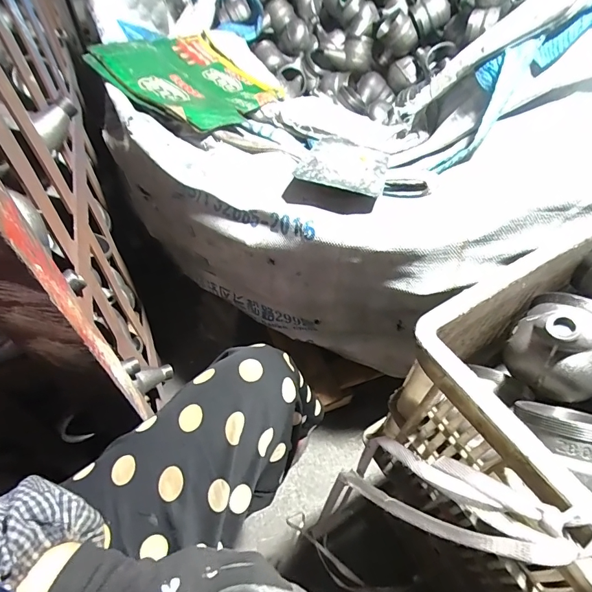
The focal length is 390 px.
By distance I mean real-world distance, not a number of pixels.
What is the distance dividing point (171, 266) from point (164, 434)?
2.551ft

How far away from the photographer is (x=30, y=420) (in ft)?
1.510

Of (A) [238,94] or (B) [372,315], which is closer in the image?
(B) [372,315]

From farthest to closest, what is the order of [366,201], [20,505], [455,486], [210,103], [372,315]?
[210,103] → [372,315] → [366,201] → [20,505] → [455,486]

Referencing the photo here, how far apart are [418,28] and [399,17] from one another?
0.060 metres

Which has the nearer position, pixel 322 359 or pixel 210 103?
pixel 210 103

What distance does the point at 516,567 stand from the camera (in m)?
0.321

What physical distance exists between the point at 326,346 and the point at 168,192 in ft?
1.259

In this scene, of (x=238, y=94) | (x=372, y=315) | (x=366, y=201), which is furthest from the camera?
(x=238, y=94)

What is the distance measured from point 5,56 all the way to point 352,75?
82.1 centimetres

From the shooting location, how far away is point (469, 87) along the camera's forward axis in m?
0.589

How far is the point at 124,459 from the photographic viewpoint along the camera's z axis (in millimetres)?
368

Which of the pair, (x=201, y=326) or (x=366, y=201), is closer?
(x=366, y=201)

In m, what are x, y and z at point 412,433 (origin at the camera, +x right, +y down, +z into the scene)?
(0.115, 0.136, 0.384)

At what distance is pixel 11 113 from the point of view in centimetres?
39.8

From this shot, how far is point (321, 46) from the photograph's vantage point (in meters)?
1.038

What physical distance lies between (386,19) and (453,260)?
31.48 inches

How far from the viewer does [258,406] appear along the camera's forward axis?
39.1 centimetres

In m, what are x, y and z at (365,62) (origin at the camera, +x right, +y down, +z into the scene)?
(0.184, -0.615, 1.024)

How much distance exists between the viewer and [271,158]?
59.8 centimetres

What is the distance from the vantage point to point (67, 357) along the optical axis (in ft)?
1.270

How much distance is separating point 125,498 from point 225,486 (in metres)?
0.090

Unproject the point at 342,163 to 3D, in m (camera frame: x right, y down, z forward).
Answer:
(0.069, -0.195, 0.571)
